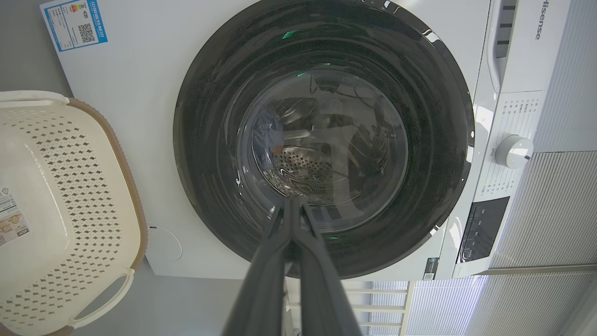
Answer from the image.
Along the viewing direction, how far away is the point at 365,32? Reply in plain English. The point at 365,32 lies at roughly 28.9 centimeters from the camera.
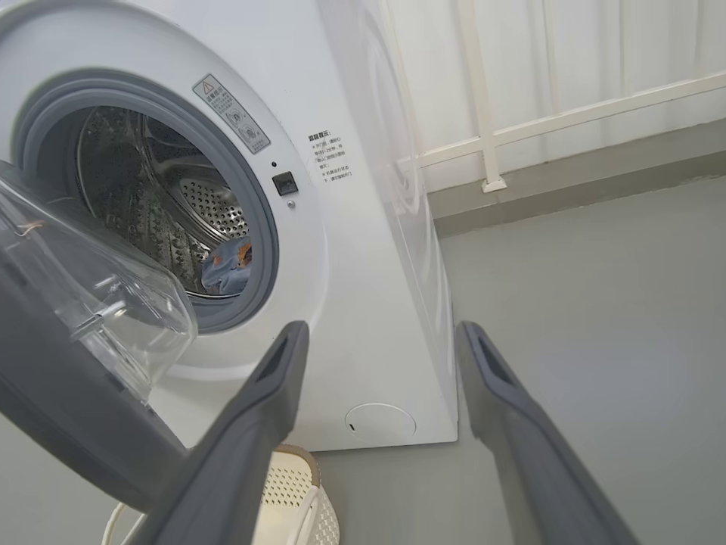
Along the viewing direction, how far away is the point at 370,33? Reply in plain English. The point at 370,33 lies at roughly 43.0 centimeters from the camera.
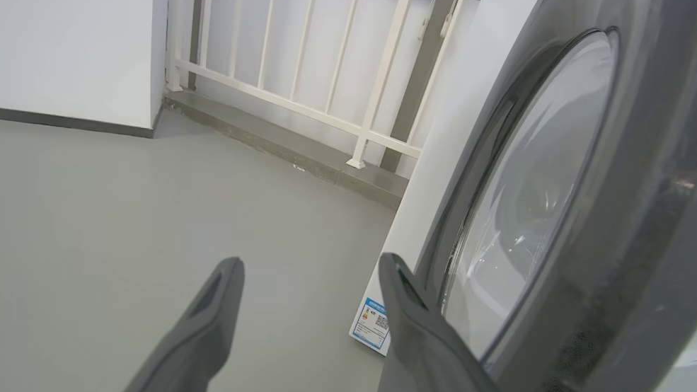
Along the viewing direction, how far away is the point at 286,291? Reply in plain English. The point at 286,291 lies at roughly 78.0 centimeters from the camera.
